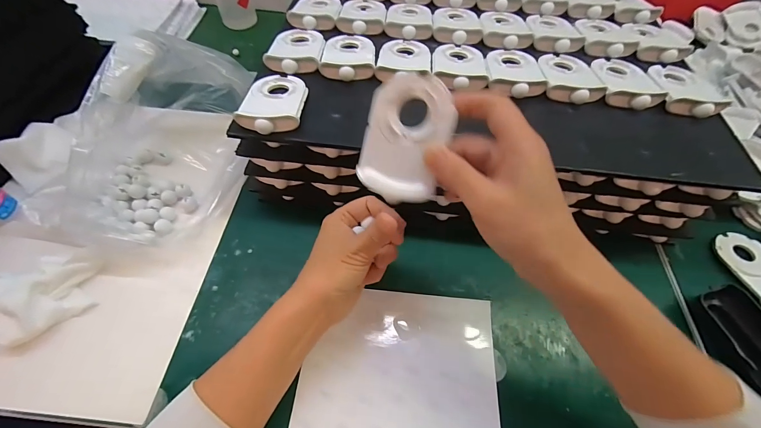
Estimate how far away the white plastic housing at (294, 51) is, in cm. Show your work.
Opposite edges: (264, 54), (321, 53)
True size ≈ 6.5 cm
Size in the image = √((321 - 264)² + (54 - 53)²) = 57 px
Focal length ≈ 340 px
Distance from the camera = focal length · true size / size in the image = 340 · 6.5 / 57 = 38.8 cm
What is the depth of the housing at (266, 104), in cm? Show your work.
Opposite edges: (234, 112), (301, 112)
True size ≈ 6.5 cm
Size in the image = 301 - 234 = 67 px
Distance from the camera = focal length · true size / size in the image = 340 · 6.5 / 67 = 33.0 cm
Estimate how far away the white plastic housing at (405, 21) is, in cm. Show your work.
Opposite edges: (384, 24), (432, 24)
True size ≈ 6.1 cm
Size in the image = 432 - 384 = 48 px
Distance from the camera = focal length · true size / size in the image = 340 · 6.1 / 48 = 43.2 cm
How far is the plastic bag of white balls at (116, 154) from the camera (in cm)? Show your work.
Opposite edges: (208, 47), (89, 244)
True size ≈ 25.8 cm
Size in the image = √((208 - 89)² + (244 - 47)²) = 230 px
Distance from the camera = focal length · true size / size in the image = 340 · 25.8 / 230 = 38.1 cm
